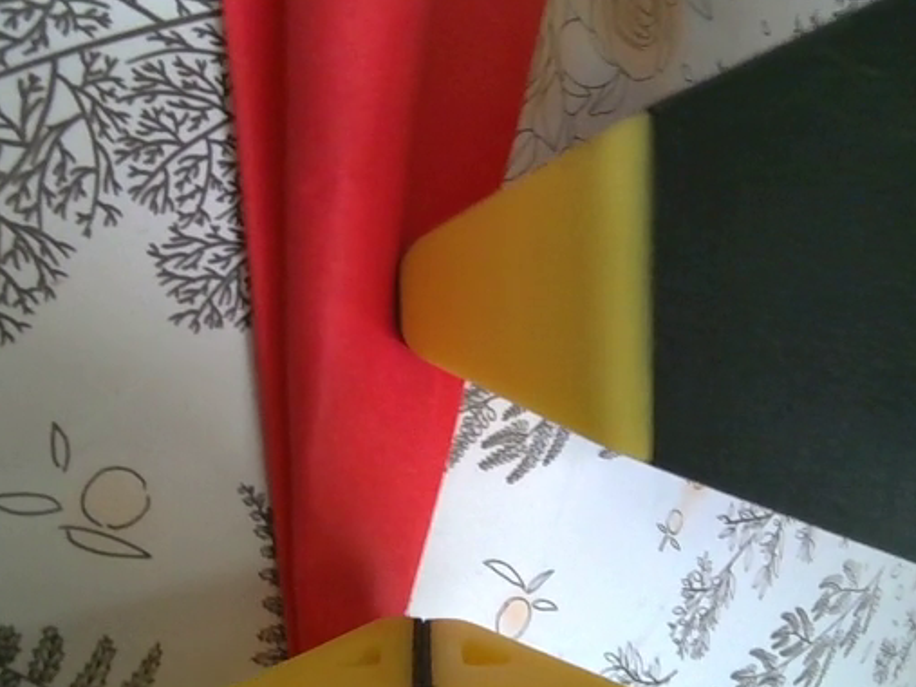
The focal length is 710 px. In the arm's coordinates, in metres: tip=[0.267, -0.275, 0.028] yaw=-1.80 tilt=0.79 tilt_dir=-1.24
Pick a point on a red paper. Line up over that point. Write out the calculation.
Red paper: at (380, 67)
Where the gripper would land: (379, 630)
Offset right in the picture: about -0.003 m
Offset up in the picture: about 0.076 m
Picture right, in the arm's axes = (cos(yaw), sin(yaw)) = (cos(-1.80), sin(-1.80)) = (-0.227, -0.974)
Picture up, in the arm's axes = (-sin(yaw), cos(yaw)) = (0.974, -0.227)
Move = offset right * picture right + offset up * picture up = -0.003 * (-0.227, -0.974) + 0.076 * (0.974, -0.227) = (0.075, -0.014) m
Goal = tip + move = (0.267, -0.275) + (0.075, -0.014) = (0.342, -0.289) m
Distance to move = sqrt(0.075^2 + (-0.014)^2) = 0.076 m
Already lined up (within 0.02 m)? 0.076 >= 0.02, so no
